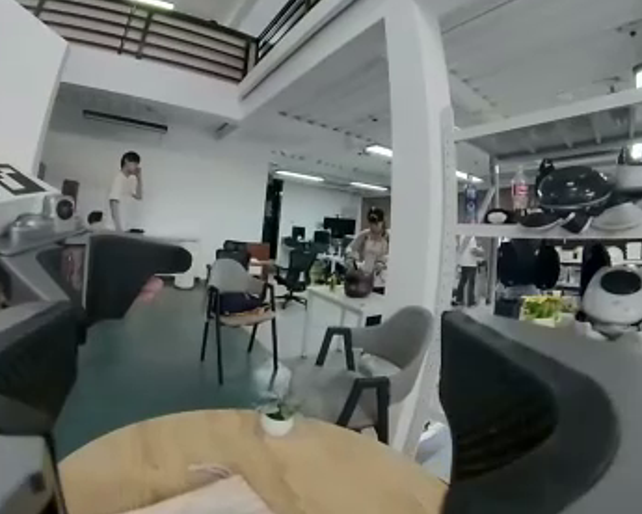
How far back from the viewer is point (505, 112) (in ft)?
10.00

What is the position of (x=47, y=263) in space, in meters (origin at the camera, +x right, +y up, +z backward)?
(-0.180, -0.017, -0.140)

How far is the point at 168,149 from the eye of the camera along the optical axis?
355.4 centimetres

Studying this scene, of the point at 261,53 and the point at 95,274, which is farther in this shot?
the point at 261,53

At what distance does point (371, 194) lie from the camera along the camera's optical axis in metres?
7.05

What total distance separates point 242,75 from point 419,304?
339.4 centimetres

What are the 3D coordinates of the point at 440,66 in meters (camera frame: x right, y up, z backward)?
(0.686, 0.946, -1.279)

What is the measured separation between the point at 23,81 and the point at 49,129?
266.4cm

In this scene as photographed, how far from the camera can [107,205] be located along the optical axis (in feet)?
10.30

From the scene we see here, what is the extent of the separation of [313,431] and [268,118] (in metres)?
3.48

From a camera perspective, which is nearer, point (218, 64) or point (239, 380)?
point (239, 380)

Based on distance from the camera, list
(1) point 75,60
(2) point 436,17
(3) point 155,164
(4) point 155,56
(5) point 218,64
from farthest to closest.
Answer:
(3) point 155,164 → (5) point 218,64 → (4) point 155,56 → (1) point 75,60 → (2) point 436,17

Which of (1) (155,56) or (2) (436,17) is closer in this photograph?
(2) (436,17)

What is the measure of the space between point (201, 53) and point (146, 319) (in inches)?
127.31

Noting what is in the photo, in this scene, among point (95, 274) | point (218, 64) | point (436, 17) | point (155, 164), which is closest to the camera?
point (95, 274)

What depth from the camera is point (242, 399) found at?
5.867 feet

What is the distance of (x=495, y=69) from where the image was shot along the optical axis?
2.15 m

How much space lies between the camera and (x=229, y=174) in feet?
13.97

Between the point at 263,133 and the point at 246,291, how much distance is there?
2974 mm

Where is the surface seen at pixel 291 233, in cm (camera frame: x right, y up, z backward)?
(-63.9, 49.8, -625.4)

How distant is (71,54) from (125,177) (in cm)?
175.8

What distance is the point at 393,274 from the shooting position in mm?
1440

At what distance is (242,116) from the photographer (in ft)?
9.95
